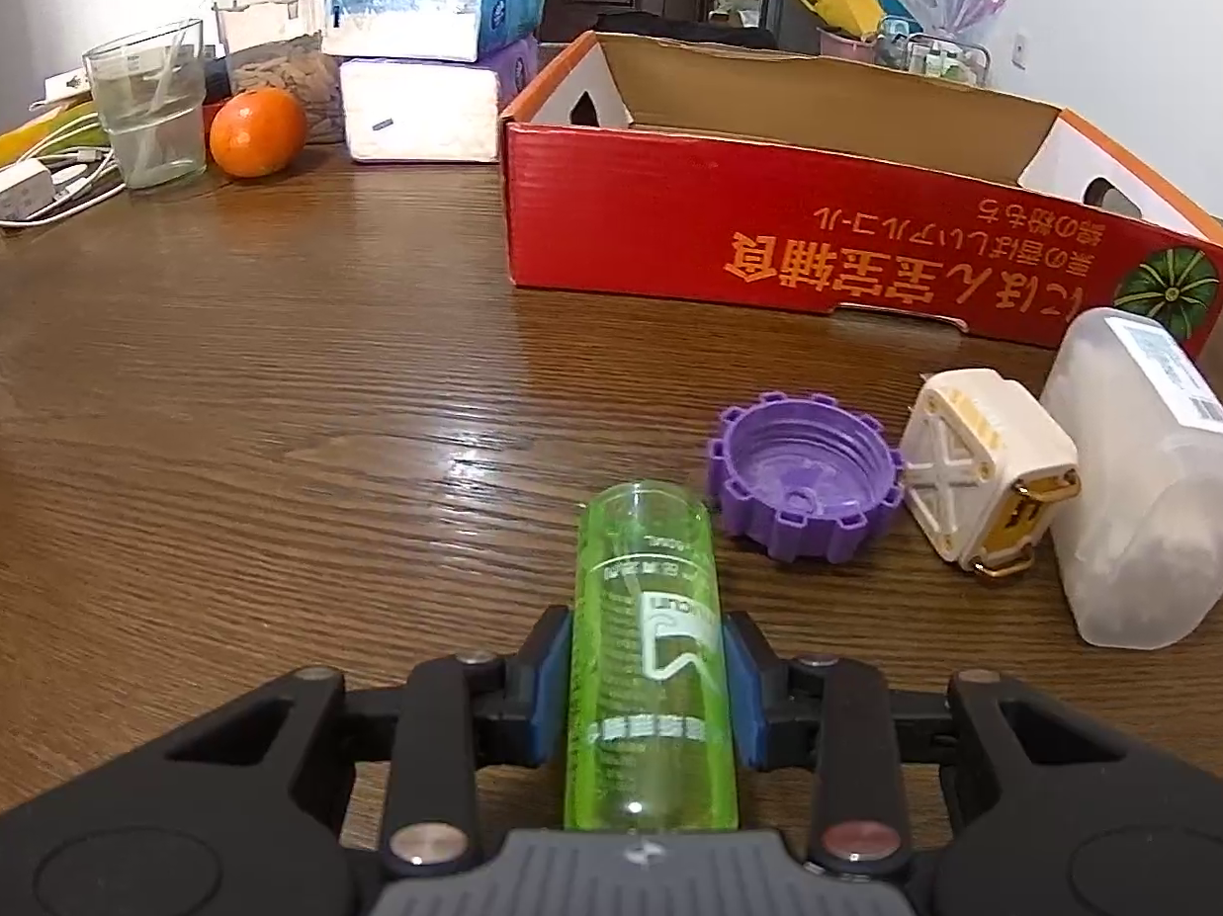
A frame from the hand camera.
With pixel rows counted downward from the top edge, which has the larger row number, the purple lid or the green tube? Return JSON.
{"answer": "the green tube"}
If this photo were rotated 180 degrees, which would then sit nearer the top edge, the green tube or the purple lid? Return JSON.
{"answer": "the green tube"}
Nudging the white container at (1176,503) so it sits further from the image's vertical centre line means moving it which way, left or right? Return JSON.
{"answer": "right"}
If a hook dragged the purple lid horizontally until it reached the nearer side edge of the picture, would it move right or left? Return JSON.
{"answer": "right"}
